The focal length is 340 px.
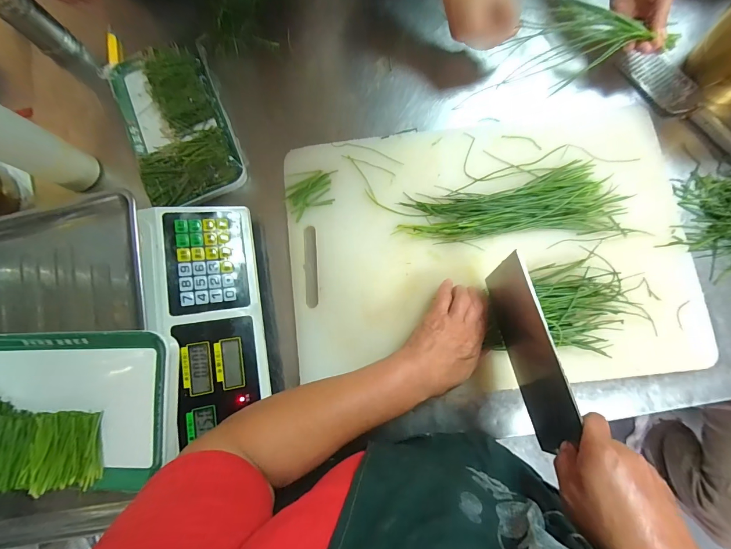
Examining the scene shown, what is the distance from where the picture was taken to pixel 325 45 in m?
0.520

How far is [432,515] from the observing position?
204mm

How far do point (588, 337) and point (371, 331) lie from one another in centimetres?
25.1

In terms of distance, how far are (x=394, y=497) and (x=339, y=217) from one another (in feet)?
1.050

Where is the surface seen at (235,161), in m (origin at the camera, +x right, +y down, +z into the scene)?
(-0.178, -0.154, 0.458)

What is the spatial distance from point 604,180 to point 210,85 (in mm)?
554

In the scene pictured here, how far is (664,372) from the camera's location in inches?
14.81

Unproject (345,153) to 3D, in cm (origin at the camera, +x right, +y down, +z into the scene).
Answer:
(-2.7, -16.5, 45.8)

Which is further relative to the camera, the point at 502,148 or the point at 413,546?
the point at 502,148

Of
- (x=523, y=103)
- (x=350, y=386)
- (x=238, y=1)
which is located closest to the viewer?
(x=350, y=386)

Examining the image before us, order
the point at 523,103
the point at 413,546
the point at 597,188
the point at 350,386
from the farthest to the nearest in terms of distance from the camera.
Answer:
1. the point at 523,103
2. the point at 597,188
3. the point at 350,386
4. the point at 413,546

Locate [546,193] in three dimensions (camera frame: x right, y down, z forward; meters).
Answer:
(0.222, -0.099, 0.411)

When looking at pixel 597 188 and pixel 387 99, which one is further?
pixel 387 99

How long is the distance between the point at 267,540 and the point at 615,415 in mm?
395

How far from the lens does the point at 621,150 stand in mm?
425

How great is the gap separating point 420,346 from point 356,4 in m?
0.529

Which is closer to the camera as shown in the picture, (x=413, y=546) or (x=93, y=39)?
(x=413, y=546)

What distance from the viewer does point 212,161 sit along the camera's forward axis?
45.9 centimetres

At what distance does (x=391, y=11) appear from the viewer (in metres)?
0.514

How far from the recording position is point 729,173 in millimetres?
416

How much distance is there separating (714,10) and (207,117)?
73.3 centimetres

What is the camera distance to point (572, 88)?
468 mm

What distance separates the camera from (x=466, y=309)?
1.190ft
